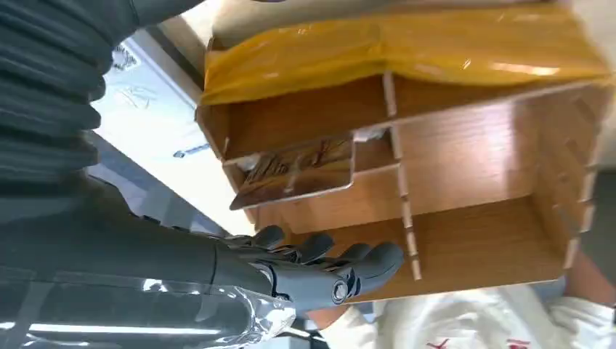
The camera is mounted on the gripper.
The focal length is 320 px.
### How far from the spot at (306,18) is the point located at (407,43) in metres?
0.062 m

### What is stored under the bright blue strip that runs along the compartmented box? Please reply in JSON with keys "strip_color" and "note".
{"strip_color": "yellow-orange", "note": "The strip along the box is not blue, and what lies under it can't be clearly seen."}

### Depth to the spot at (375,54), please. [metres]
0.156 m

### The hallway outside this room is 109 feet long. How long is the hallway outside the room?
109 feet

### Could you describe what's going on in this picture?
A dark robotic hand with a ribbed black sleeve reaches in from the left beside a brown wooden box divided into compartments. A strip of shiny yellow-orange material runs along the box's upper part, and a flat card-like item sits in one of the compartments. Someone in pale clothing is partly visible at the lower right.

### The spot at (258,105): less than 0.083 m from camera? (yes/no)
No

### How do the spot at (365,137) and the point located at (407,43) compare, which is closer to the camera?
The point located at (407,43)

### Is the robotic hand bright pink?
No, it's dark grey and black.

